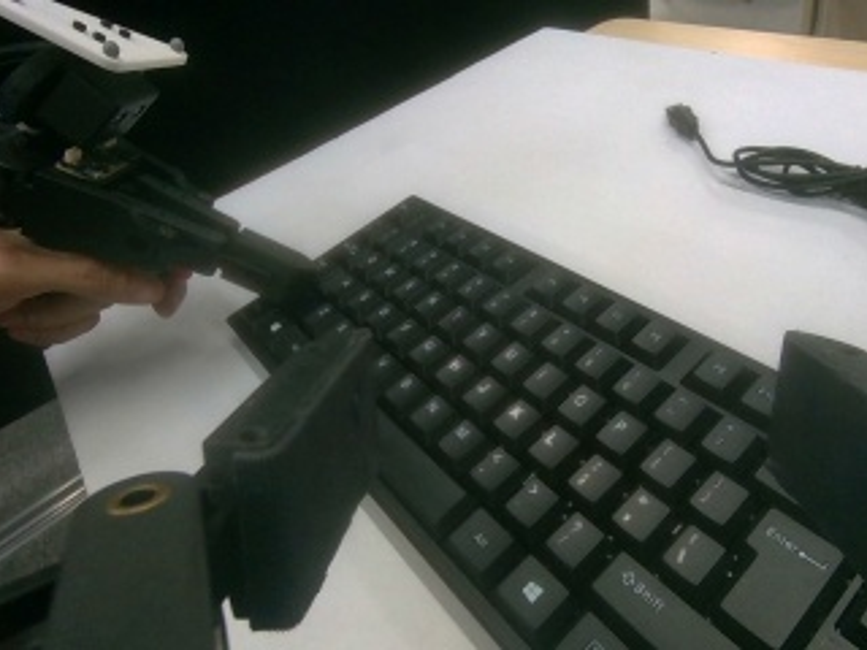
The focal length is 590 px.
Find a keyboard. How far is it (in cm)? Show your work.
Pixel: (578, 488)
Edge pixels: (462, 600), (752, 359)
Size in the image = √((752 − 462)² + (600 − 359)²) = 377 px
Real size ≈ 12.6 cm
Distance = focal length × real size / size in the image = 590 × 12.6 / 377 = 19.7 cm
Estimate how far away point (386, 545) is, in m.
0.211
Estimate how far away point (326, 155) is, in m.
0.467
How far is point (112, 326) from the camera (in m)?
0.353
